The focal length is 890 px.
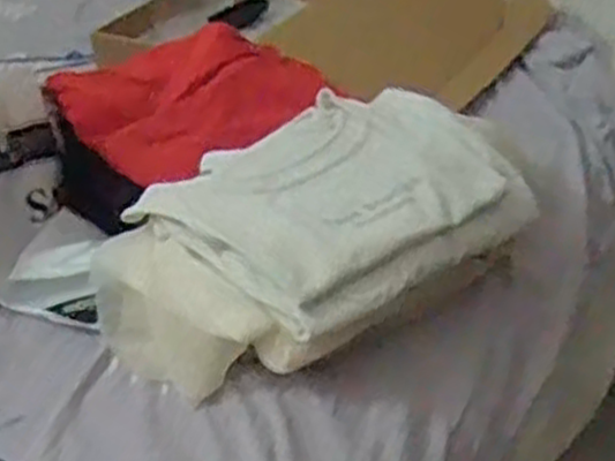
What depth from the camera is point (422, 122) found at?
33.95 inches

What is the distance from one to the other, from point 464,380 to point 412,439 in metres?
0.090

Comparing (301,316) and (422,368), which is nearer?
(301,316)

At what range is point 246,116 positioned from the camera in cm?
104.7

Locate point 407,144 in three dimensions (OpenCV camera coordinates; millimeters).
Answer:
(92, -79, 826)

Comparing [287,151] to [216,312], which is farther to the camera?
[287,151]

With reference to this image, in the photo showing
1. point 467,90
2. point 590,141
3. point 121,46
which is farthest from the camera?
point 467,90

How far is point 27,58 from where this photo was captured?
1547 millimetres

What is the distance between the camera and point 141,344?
76.5 centimetres

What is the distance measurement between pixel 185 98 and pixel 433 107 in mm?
326

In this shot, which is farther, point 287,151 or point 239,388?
point 287,151

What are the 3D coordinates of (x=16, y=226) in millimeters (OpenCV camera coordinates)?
(-299, -4, 904)

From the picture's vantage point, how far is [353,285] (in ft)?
2.303

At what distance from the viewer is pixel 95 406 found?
0.726m

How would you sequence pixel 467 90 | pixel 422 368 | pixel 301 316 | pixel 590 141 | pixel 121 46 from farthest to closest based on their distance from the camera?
pixel 467 90 → pixel 121 46 → pixel 590 141 → pixel 422 368 → pixel 301 316

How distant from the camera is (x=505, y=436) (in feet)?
2.542

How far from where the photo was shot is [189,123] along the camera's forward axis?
1055 millimetres

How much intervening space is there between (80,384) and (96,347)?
0.046 m

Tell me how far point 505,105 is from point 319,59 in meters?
0.547

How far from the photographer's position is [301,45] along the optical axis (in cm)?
156.8

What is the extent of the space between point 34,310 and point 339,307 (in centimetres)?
31.8

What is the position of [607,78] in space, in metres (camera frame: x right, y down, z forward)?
(0.394, -0.199, 1.187)

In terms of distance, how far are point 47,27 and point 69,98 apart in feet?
2.162
